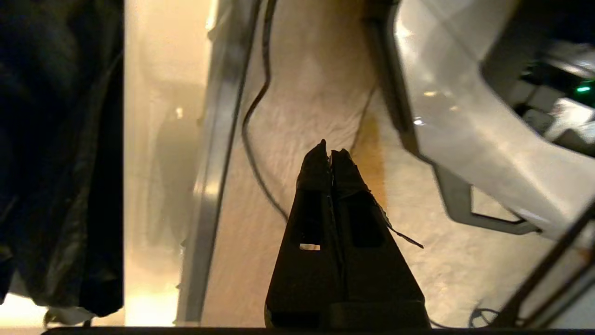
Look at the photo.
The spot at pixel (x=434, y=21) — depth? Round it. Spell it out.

Twenty-five centimetres

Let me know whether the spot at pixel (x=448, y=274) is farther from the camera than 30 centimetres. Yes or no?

Yes

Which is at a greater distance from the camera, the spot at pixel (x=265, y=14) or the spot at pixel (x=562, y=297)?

The spot at pixel (x=265, y=14)

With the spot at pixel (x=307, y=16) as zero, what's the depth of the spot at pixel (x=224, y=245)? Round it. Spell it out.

Nineteen centimetres

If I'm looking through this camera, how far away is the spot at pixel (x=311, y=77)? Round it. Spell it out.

Forty-nine centimetres

